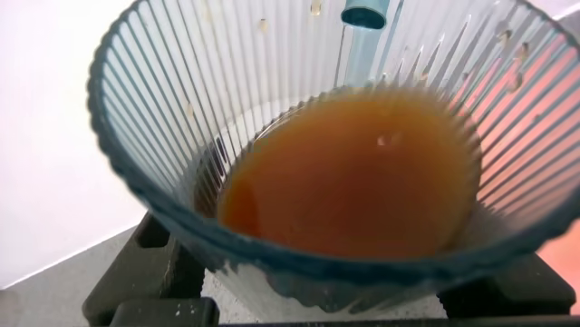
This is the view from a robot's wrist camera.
The camera depth at the point at (88, 271) is 20.3 inches.
From the camera's viewpoint, the farther of the point at (81, 21) and the point at (123, 197) is the point at (123, 197).
The camera depth at the point at (34, 309) is 21.8 inches.
